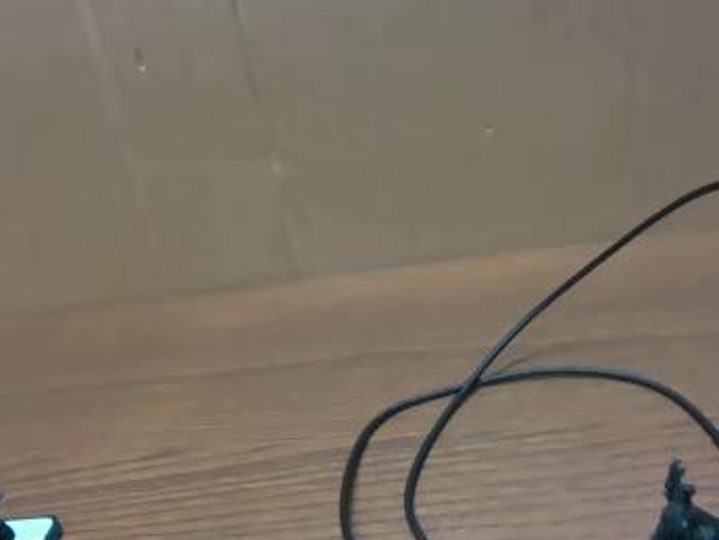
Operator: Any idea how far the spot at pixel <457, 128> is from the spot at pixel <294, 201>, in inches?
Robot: about 6.4 in
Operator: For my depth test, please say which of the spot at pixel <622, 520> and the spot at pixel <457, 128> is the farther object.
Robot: the spot at pixel <457, 128>
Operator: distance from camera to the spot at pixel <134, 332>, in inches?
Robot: about 24.7 in
